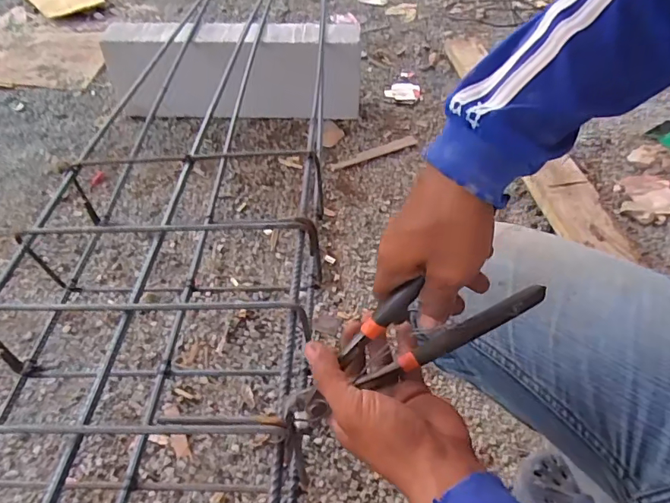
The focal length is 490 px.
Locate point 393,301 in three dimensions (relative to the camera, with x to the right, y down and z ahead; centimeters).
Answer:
(4.1, 3.5, 34.4)

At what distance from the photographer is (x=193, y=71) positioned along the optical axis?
114.1 cm

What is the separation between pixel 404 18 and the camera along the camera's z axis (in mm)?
1666

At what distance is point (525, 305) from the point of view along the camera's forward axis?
380 millimetres

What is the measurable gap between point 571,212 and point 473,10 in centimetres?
113.1

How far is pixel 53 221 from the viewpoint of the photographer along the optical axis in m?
0.97

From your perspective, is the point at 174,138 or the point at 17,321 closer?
the point at 17,321

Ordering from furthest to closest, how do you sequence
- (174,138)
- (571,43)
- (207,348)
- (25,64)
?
(25,64)
(174,138)
(207,348)
(571,43)

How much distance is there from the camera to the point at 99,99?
1.26 meters

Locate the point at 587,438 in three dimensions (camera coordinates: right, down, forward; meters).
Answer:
(0.209, 0.154, 0.402)

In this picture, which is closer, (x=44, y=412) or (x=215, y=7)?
(x=44, y=412)

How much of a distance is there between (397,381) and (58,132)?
44.62 inches

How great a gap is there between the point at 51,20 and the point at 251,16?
646mm

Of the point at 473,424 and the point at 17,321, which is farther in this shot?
the point at 17,321

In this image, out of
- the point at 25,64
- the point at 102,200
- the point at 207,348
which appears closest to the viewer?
the point at 207,348

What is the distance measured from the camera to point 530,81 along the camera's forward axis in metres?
0.27

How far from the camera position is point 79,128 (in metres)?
1.20

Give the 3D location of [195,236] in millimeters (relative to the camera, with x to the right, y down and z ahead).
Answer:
(-266, -28, 927)

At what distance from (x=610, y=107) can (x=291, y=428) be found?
0.31 metres

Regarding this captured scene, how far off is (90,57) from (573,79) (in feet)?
4.79

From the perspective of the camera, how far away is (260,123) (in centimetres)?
121.7

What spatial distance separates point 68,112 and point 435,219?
4.030 ft

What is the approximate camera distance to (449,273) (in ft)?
0.99
